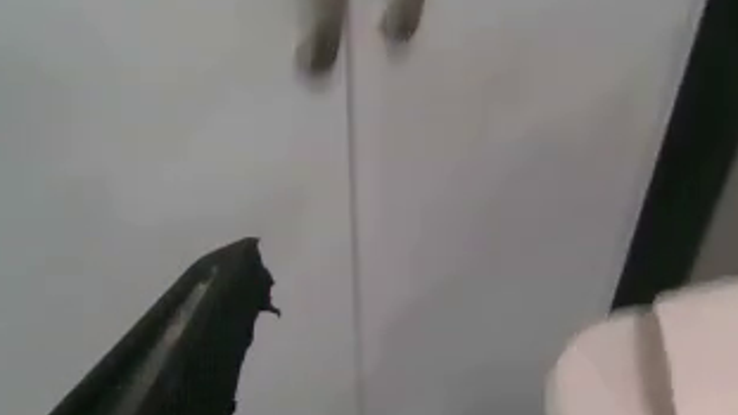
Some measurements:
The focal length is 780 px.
Which has more distance from the camera: the spot at pixel column 447, row 233 or the spot at pixel column 221, row 24?

The spot at pixel column 447, row 233.

Who's closer to the camera, the spot at pixel column 103, row 112 or the spot at pixel column 302, row 115?

The spot at pixel column 103, row 112.

How distant is the spot at pixel column 221, row 24 from the spot at pixel column 447, row 233? Give it in mm.

Around 112 mm.

